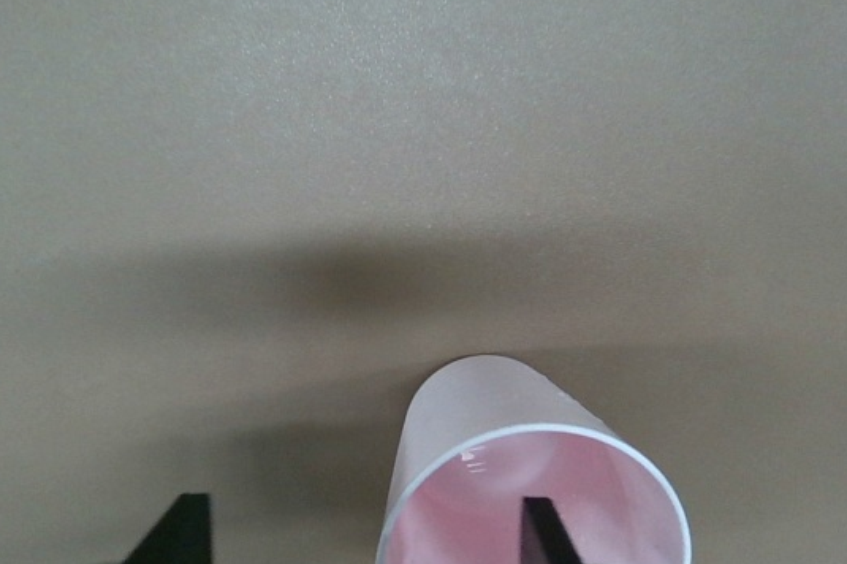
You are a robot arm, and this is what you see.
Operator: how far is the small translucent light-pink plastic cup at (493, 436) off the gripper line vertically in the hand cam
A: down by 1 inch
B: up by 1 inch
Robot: B
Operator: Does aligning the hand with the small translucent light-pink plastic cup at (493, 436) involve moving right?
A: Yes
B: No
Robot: A
